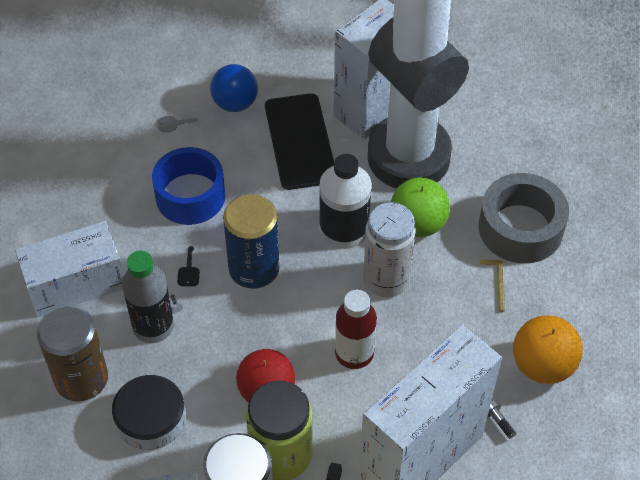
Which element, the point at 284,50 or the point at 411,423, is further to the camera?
the point at 284,50

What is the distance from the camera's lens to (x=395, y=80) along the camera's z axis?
1.53m

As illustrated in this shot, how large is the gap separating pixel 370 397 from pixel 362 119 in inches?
16.04

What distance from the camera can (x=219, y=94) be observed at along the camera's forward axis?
5.632ft

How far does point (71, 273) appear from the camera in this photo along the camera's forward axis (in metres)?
1.52

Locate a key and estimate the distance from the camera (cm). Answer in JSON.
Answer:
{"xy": [188, 272], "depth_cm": 160.3}

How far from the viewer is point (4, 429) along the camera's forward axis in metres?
1.48

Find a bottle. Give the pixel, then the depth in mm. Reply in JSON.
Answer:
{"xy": [355, 330], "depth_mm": 1454}

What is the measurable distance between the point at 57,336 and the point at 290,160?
0.45m

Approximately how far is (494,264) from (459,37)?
1.338 feet

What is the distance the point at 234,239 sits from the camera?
150.6cm

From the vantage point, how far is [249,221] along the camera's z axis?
1503 millimetres

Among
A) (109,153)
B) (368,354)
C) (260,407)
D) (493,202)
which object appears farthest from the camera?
(109,153)

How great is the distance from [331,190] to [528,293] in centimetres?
28.8

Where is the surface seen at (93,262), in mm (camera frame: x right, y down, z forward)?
(-280, 28, 1531)

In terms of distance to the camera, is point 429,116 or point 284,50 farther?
point 284,50

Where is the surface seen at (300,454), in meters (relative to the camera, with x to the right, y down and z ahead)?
(-0.022, 0.242, 1.397)

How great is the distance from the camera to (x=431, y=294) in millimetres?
1588

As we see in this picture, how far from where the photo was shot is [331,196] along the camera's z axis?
1.55m
